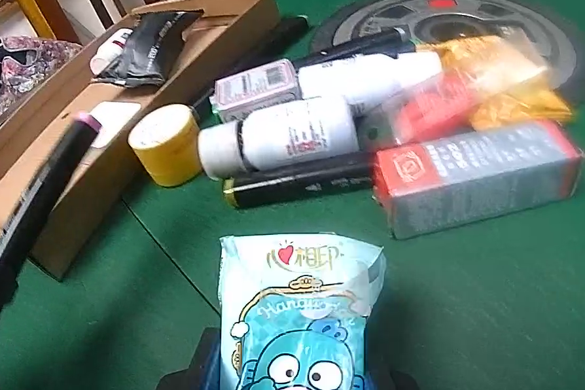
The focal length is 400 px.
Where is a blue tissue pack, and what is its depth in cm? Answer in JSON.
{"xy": [296, 340], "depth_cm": 9.7}
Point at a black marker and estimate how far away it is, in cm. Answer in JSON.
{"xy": [299, 186], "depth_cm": 19.0}
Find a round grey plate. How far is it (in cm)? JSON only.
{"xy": [456, 19], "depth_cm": 26.8}
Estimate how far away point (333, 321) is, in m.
0.098
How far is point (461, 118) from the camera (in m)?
0.172
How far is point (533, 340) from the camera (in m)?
0.125
